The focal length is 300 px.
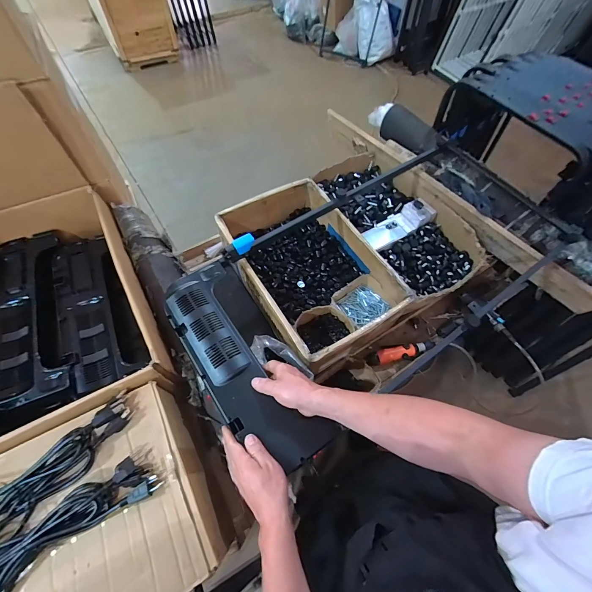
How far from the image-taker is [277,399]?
55.1 centimetres

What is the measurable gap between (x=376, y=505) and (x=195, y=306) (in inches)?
21.27

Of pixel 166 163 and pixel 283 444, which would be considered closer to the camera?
pixel 283 444

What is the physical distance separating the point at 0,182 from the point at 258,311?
74.8 cm

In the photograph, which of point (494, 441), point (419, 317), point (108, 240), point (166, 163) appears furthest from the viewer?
point (166, 163)

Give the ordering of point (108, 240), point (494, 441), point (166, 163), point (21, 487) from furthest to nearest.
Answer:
point (166, 163)
point (108, 240)
point (21, 487)
point (494, 441)

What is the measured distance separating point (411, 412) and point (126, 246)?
0.796 metres

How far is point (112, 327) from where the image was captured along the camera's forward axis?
0.745 meters

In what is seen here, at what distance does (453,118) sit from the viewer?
4.033 feet

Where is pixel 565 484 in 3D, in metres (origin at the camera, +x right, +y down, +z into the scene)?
(0.243, 0.170, 0.272)

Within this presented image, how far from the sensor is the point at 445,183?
106.2cm

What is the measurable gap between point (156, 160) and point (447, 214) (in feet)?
7.046

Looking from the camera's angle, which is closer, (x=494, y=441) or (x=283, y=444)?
(x=494, y=441)

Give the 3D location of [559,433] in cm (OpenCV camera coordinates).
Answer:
(132.5, 68.9, 151.6)

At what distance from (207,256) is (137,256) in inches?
11.27

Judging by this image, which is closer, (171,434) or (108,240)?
(171,434)

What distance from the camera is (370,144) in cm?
114.5

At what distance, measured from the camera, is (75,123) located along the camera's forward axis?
71.8 centimetres

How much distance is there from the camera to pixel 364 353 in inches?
37.80

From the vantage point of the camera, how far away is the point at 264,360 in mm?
721

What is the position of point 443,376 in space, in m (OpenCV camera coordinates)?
(0.722, 0.395, 1.474)

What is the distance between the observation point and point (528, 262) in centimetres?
91.7

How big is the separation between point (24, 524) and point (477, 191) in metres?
1.378
